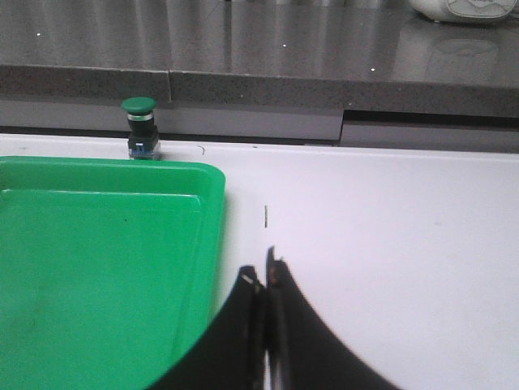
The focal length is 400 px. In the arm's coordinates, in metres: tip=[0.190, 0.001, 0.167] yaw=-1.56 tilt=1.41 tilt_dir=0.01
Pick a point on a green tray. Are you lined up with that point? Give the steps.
Green tray: pixel (105, 268)
Going straight down, the gripper lands: below the image
Gap right in the image ≈ -0.128 m
Gap up in the image ≈ 0.168 m
Image right, in the arm's axes = (cos(yaw), sin(yaw)) = (cos(-1.56), sin(-1.56)) = (0.011, -1.000)
Image up, in the arm's axes = (-sin(yaw), cos(yaw)) = (1.000, 0.011)
Move = gap right · image right + gap up · image up = -0.128 · (0.011, -1.000) + 0.168 · (1.000, 0.011) = (0.167, 0.130) m
New position = tip + move = (0.190, 0.001) + (0.167, 0.130) = (0.357, 0.131) m
Length of the move = √(0.167² + 0.130²) = 0.212 m
Lined up (within 0.02 m)? 0.212 ≥ 0.02, so no
